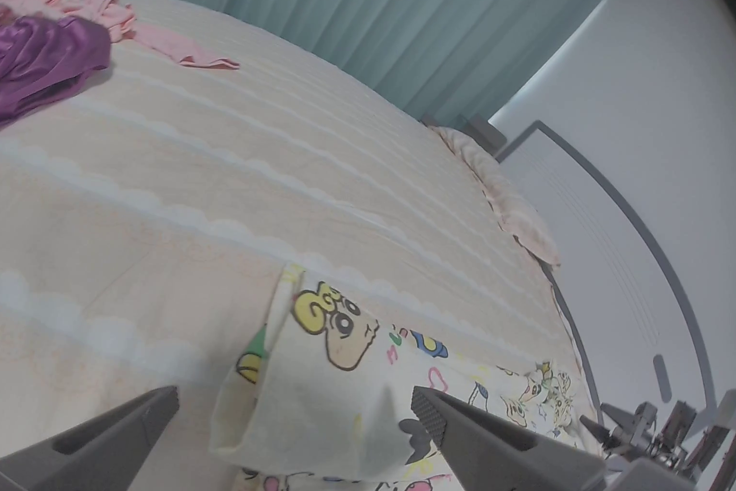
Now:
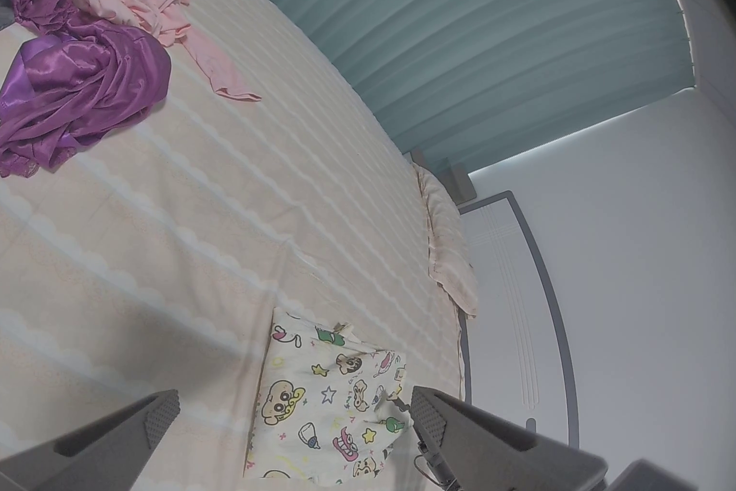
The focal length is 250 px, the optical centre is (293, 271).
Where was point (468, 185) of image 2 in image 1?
[493, 132]
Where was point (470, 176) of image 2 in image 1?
[491, 122]
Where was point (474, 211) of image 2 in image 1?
[511, 155]
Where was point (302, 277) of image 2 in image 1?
[370, 242]
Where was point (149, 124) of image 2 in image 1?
[89, 95]
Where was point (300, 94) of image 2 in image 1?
[285, 67]
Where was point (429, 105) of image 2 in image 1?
[421, 64]
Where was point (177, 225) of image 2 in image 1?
[126, 189]
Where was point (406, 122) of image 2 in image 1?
[405, 90]
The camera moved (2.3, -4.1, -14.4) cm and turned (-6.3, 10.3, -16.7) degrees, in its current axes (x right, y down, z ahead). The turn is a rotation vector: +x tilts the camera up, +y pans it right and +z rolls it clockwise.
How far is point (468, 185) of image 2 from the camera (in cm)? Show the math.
Match in image 1: (493, 132)
Lens distortion: too large to triangulate
Depth ≈ 132.5 cm
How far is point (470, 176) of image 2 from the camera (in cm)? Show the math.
Match in image 1: (491, 122)
Lens distortion: too large to triangulate
Depth ≈ 139.0 cm
